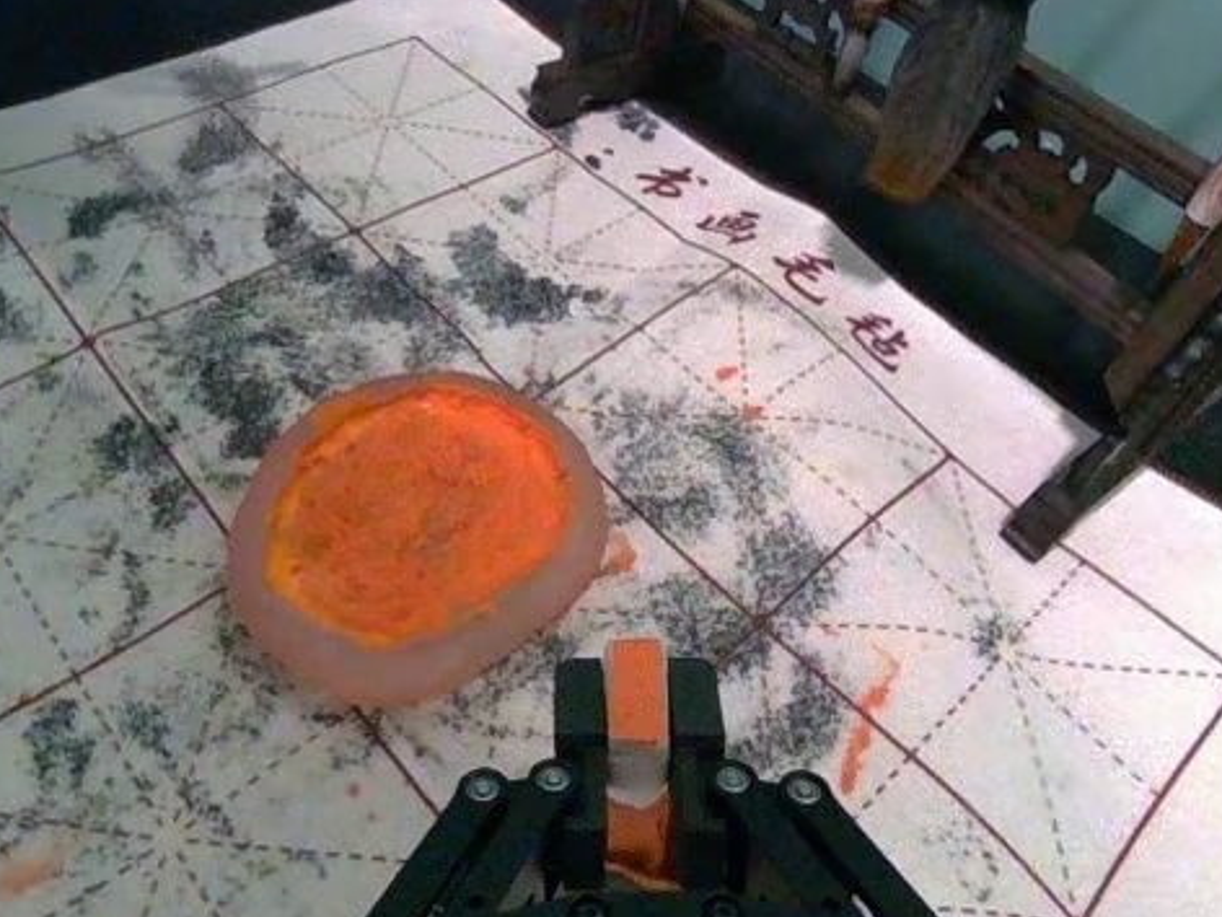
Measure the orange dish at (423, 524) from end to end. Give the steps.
Physical size ≈ 10.0 cm
Endpoints: (269, 649), (552, 418)
Apparent size = √((552 - 269)² + (649 - 418)²) = 365 px
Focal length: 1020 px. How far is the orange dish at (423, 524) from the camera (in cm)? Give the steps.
Distance from the camera = focal length · physical size / apparent size = 1020 · 10.0 / 365 = 27.9 cm
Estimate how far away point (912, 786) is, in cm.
25.6
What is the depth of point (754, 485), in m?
0.314
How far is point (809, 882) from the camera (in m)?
0.126
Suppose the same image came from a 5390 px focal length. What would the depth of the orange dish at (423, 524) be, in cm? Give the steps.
Distance from the camera = focal length · physical size / apparent size = 5390 · 10.0 / 365 = 147.7 cm
